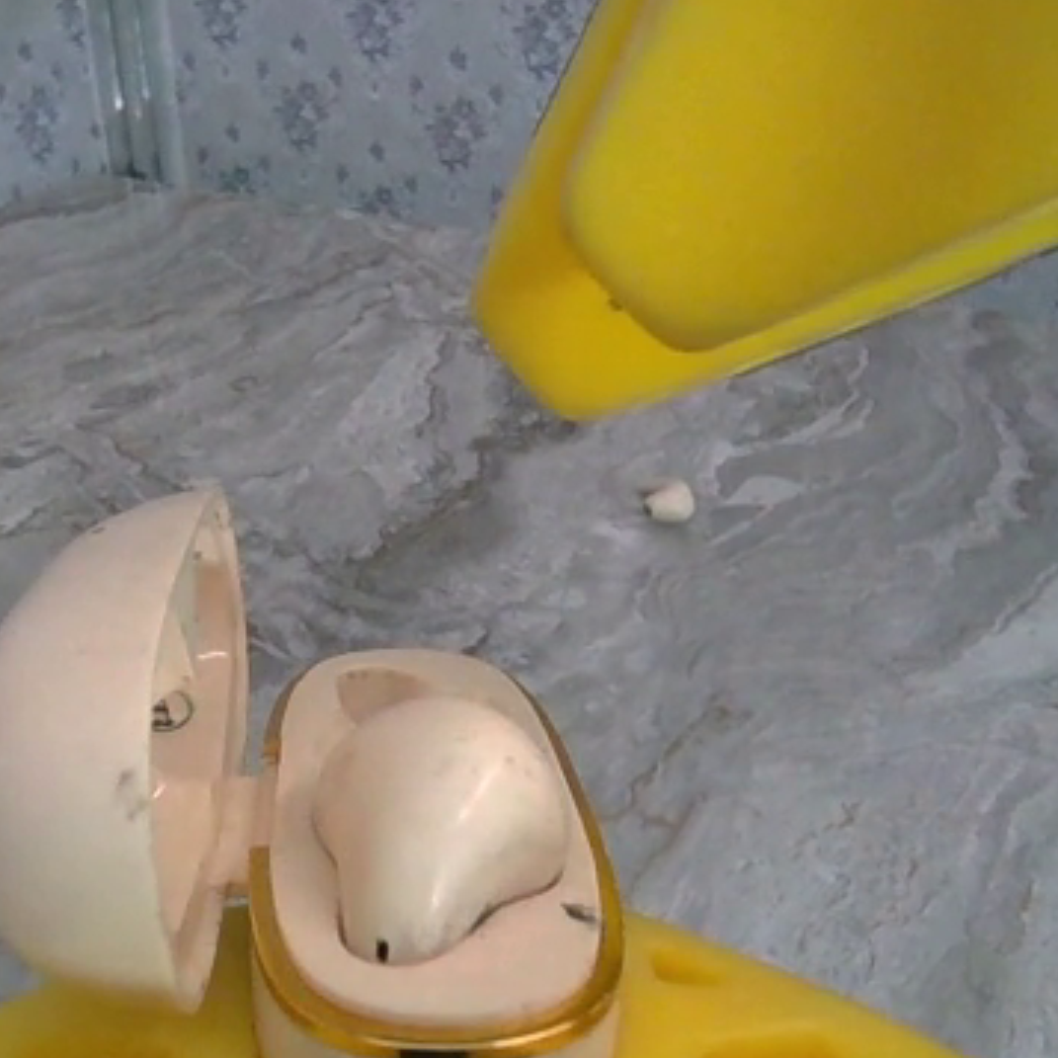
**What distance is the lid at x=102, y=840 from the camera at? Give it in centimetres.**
6.4

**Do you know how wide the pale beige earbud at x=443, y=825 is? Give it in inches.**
0.6

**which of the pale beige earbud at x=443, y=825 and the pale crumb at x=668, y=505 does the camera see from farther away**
pale crumb

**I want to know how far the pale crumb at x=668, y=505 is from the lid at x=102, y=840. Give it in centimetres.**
40.5

